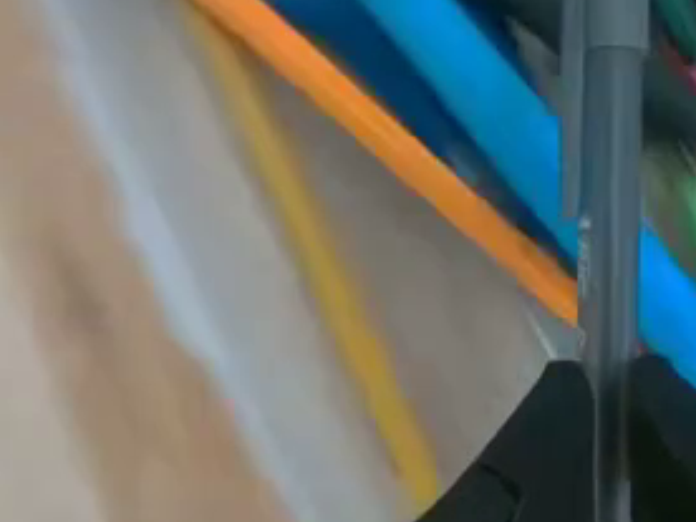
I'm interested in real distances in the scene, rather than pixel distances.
Measured point to point, the point at (13, 26) and the point at (152, 429) are 3 inches apart.
Along the camera's viewing axis, the point at (132, 230) is 7 inches out.
The range from the camera to the point at (13, 26) is 7 inches.
The distance from the camera to the point at (152, 429) is 7 inches.
The camera is separated from the point at (677, 208) by 6 inches.
In terms of distance to the camera, between the point at (651, 250) and the point at (470, 452) the larger belongs to the point at (470, 452).
